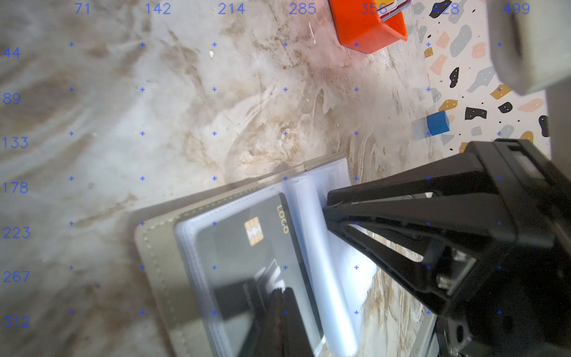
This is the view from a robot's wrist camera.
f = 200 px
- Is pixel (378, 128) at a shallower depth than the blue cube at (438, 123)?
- Yes.
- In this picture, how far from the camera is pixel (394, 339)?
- Around 19.3 cm.
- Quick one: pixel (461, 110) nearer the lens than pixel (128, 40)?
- No.
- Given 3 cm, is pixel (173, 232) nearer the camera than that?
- No.
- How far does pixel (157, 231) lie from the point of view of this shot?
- Around 7.4 cm.
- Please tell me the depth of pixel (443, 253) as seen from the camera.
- Around 9.9 cm.
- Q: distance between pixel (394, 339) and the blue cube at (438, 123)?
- Around 39.4 cm.
